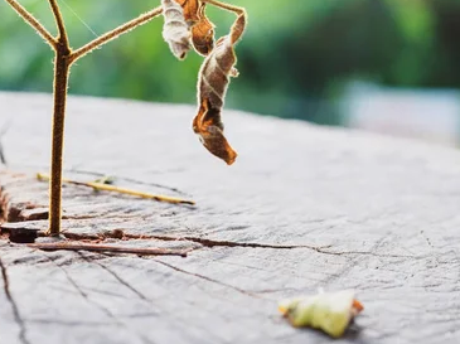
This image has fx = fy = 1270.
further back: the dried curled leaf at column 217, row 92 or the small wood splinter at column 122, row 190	small wood splinter
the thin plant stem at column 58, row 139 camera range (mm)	376
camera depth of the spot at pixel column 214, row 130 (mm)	351
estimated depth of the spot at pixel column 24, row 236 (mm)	380
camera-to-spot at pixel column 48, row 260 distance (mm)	359
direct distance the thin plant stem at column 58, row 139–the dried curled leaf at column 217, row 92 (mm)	57
